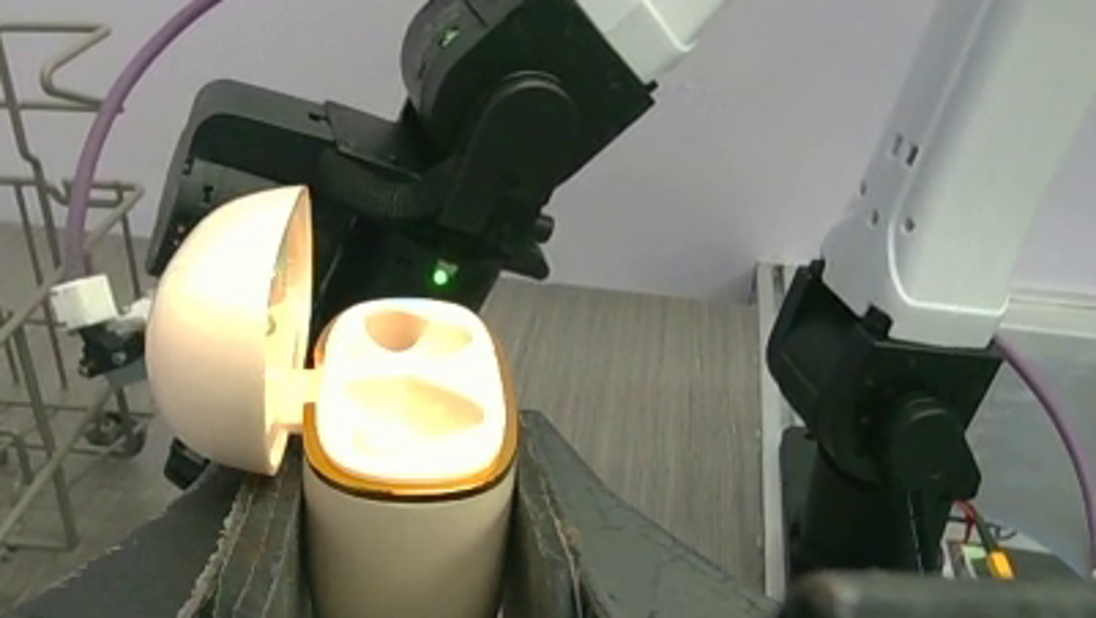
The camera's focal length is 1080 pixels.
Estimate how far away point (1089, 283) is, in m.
0.739
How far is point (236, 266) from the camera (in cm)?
10.5
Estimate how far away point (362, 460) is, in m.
0.105
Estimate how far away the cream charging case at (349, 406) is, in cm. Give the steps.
Actual size ~ 5.2 cm
Opposite edges: (207, 216), (499, 606)
Size in pixels = sqrt((499 - 207)**2 + (606 - 216)**2) = 487 px
Depth = focal length * actual size / size in pixels = 1080 * 5.2 / 487 = 11.5 cm
